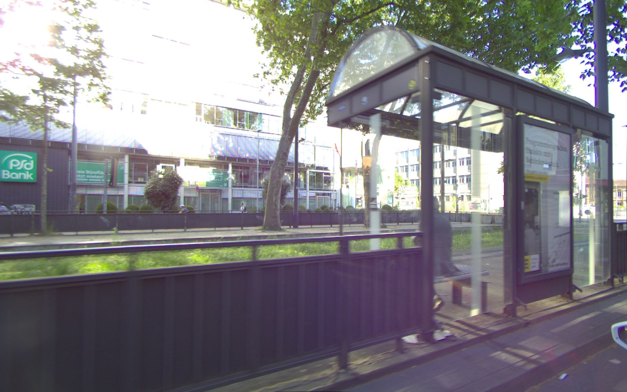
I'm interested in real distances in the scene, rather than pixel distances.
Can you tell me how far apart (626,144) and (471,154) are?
7.06 metres

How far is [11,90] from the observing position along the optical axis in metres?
11.8

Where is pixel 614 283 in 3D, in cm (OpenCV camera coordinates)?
(472, 128, 508)

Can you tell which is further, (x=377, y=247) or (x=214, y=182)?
(x=214, y=182)

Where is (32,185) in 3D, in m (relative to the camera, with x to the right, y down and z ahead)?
(-26.08, -1.18, 29.63)

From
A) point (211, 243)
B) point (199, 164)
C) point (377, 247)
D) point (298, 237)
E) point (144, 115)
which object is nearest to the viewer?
point (377, 247)

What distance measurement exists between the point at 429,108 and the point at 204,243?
9793mm

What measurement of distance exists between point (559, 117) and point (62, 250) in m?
11.9

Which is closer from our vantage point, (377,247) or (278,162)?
(377,247)

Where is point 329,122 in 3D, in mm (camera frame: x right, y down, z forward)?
(186, -1007, 4452)

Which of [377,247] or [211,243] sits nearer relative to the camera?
[377,247]

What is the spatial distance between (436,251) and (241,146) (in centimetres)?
3841

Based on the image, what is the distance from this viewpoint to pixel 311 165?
4557cm

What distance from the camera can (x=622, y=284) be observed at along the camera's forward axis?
5066 millimetres

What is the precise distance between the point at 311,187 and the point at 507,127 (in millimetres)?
43512

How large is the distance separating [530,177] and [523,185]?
20 centimetres

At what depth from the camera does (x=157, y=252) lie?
9.26 metres

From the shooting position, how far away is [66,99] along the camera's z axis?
11890 millimetres

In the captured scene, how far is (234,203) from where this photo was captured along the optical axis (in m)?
41.2

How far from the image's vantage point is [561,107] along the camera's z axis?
429 centimetres

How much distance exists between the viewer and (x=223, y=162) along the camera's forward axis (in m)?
40.4

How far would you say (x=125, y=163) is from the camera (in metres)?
33.6

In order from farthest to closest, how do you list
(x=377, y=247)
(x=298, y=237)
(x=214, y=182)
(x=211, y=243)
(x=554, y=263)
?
(x=214, y=182) > (x=298, y=237) > (x=211, y=243) > (x=554, y=263) > (x=377, y=247)
